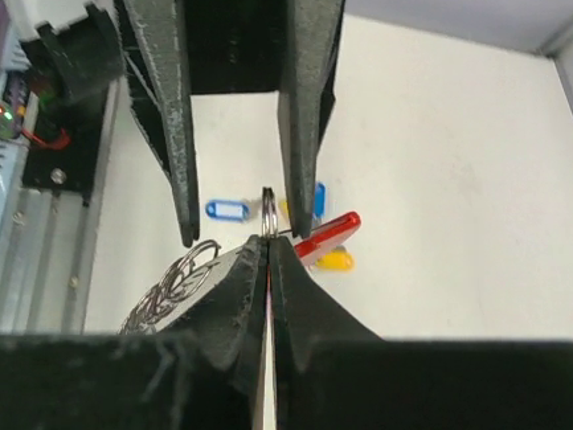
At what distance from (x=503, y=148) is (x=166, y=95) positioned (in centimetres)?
70.4

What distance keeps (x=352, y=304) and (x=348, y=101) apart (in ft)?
0.922

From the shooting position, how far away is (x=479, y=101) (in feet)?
2.557

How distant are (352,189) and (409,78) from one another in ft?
0.746

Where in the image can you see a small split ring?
(267,207)

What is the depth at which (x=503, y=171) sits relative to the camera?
28.86 inches

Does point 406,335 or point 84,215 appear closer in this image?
point 84,215

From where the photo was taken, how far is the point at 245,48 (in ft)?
0.635

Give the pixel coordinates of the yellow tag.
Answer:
(334,258)

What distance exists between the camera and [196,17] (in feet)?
0.594

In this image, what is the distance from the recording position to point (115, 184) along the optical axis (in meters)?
0.545

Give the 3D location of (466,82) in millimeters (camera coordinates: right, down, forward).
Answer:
(277, -204, 787)

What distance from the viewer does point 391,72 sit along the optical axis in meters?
0.744

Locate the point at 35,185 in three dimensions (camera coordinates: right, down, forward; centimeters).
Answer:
(-25.5, -3.0, 51.4)

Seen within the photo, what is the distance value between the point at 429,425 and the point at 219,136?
59.2cm

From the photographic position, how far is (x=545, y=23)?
0.874m

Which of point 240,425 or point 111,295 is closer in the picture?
point 240,425

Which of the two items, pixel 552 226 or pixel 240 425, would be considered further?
pixel 552 226

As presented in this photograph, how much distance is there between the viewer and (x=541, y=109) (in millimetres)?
819
